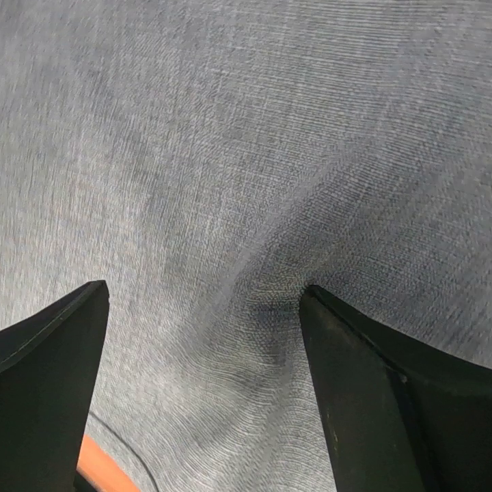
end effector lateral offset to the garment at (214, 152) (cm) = right: 0.3
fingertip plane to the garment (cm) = 4.5
